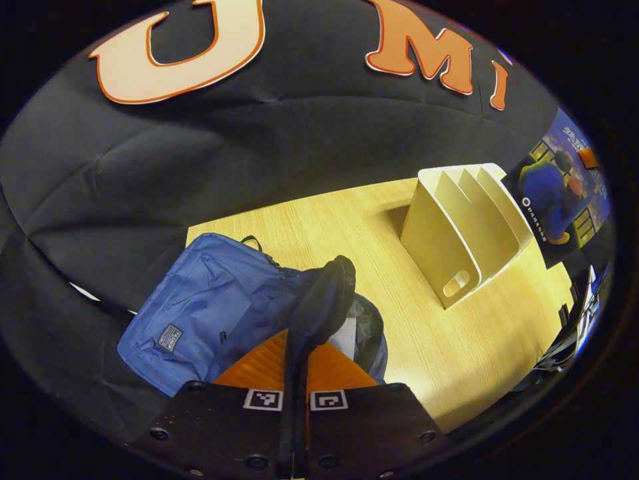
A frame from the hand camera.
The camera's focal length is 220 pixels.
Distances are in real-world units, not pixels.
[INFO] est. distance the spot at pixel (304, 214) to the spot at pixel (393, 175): 0.330 m
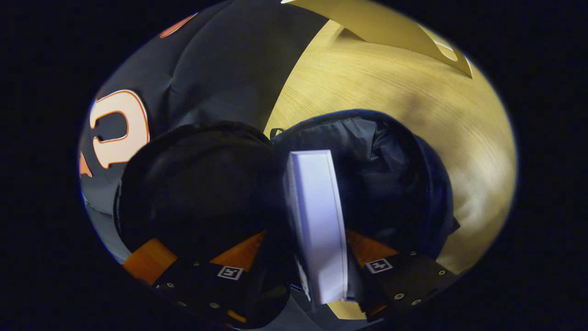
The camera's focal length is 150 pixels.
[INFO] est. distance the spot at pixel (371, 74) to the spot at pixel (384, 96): 0.057 m
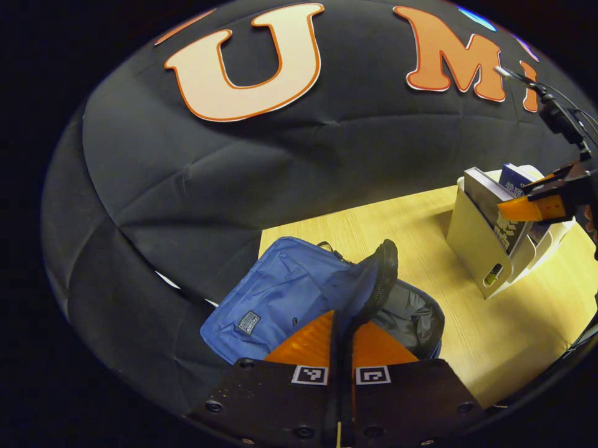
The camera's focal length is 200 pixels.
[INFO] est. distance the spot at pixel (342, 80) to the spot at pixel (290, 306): 0.491 m
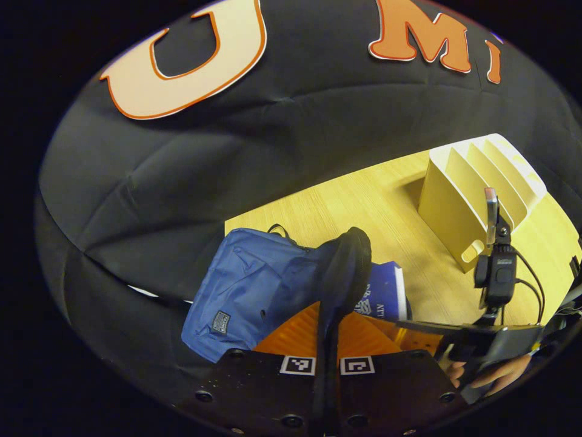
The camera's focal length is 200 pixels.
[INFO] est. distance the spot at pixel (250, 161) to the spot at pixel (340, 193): 0.281 m
